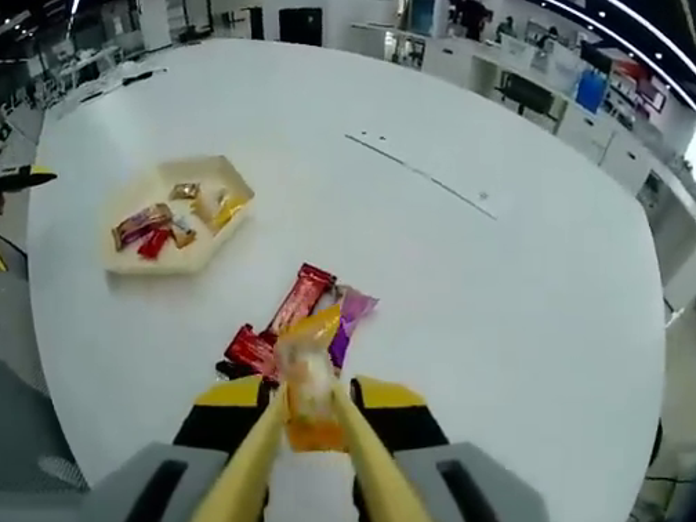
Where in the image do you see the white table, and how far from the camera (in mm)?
(497, 278), 318 mm

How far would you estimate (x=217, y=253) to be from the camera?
30.1 cm

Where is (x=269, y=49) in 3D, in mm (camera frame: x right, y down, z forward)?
(-318, -943, 1007)

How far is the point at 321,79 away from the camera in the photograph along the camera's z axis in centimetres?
69.6

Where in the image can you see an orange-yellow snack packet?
[308,366]

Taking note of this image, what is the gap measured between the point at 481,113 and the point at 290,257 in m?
0.680

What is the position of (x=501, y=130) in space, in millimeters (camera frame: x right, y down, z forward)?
(397, -319, 606)

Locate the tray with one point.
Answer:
(207, 240)

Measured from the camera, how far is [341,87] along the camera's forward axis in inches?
25.91

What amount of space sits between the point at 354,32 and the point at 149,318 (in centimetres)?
312.9

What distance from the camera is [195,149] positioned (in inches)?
17.01

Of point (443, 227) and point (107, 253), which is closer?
point (107, 253)

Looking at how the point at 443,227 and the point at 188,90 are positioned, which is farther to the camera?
the point at 188,90

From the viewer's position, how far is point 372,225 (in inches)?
13.77

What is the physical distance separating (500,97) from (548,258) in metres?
3.079

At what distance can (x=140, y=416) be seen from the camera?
0.592 feet

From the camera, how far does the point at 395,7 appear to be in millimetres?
1825

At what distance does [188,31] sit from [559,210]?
22.436ft

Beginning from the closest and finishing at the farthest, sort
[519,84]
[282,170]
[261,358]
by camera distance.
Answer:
1. [261,358]
2. [282,170]
3. [519,84]

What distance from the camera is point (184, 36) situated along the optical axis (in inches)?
155.89
